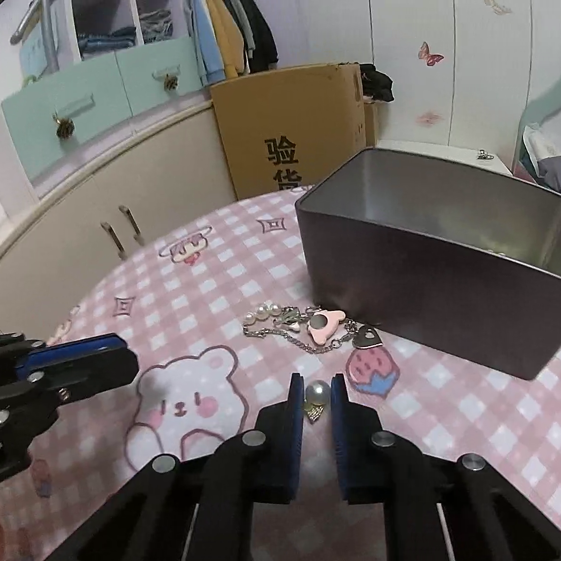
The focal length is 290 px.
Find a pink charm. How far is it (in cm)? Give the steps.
Position in the image: (322, 324)
Opposite edges: (312, 338), (333, 310)
Span in the image = √((333 - 312)² + (338 - 310)²) = 35 px
True span ≈ 2.0 cm
Depth = focal length · true span / span in the image = 290 · 2.0 / 35 = 16.6 cm
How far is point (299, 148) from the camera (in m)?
0.81
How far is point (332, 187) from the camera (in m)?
0.15
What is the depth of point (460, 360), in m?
0.14
